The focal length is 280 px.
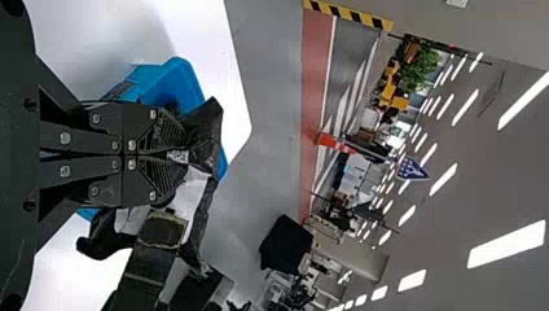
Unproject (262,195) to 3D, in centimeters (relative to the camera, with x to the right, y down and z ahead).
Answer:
(-17.4, 55.9, 386.5)

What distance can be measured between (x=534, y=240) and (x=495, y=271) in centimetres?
55.2

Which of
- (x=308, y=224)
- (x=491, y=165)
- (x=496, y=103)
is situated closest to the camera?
(x=491, y=165)

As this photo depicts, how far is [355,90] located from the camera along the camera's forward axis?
6.283 m

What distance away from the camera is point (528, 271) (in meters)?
2.477

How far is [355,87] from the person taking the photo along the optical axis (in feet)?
20.215

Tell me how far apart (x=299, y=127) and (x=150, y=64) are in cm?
368.1

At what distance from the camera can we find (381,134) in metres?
9.291

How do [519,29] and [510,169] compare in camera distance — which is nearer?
[519,29]

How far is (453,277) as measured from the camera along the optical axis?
11.795 ft

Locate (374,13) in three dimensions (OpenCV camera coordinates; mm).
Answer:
(798, -1126, 2222)

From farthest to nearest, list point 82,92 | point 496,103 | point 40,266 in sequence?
point 496,103
point 40,266
point 82,92

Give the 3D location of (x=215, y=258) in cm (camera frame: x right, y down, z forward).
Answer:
(-69.9, 122.9, 329.8)

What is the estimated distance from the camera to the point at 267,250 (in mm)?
4734

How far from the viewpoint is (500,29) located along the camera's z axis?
6.115 feet

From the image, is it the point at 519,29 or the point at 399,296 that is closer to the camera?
the point at 519,29

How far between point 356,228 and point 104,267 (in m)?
8.749

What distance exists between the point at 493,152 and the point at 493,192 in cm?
80.1

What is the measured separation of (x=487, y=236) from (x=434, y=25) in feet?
8.814

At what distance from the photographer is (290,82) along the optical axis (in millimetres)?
3076

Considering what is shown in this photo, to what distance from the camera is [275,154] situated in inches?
143.10

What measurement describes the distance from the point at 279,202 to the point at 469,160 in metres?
3.374

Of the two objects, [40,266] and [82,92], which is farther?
[40,266]
